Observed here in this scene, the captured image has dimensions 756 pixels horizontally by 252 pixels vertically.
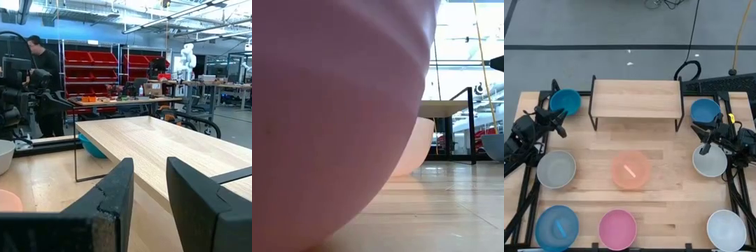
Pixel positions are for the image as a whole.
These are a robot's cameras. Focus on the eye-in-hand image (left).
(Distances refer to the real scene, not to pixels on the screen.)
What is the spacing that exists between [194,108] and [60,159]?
13.128 ft

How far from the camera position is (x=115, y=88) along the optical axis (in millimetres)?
3729

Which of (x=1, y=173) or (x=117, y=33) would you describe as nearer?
(x=1, y=173)

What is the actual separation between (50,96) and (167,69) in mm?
4784

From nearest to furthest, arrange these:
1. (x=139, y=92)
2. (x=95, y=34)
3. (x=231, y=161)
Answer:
(x=231, y=161)
(x=139, y=92)
(x=95, y=34)

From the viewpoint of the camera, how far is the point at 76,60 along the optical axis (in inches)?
174.24

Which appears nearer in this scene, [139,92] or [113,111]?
[113,111]

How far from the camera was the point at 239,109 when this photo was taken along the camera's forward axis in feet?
20.919

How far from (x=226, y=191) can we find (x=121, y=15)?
5.885 meters

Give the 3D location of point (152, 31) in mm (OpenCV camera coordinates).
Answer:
(691, -2442, 5829)

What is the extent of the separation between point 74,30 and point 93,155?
510.9cm

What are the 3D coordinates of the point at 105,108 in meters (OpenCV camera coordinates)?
(-0.309, -0.266, 3.389)

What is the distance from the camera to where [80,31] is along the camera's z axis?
521.2 cm

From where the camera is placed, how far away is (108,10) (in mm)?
5137

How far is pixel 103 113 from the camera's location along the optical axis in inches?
132.82

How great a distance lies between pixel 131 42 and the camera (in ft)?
18.639

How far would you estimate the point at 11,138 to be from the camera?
69.9cm

